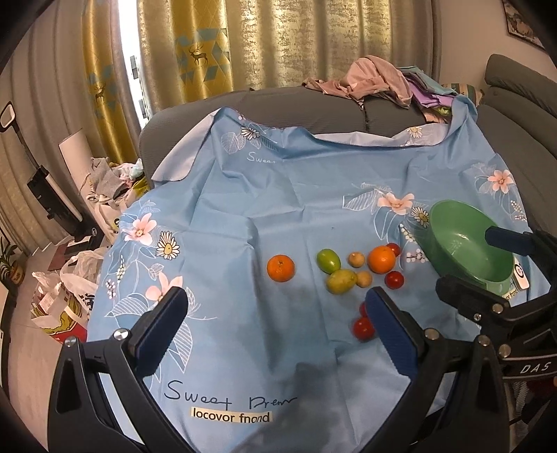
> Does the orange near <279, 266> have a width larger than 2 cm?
yep
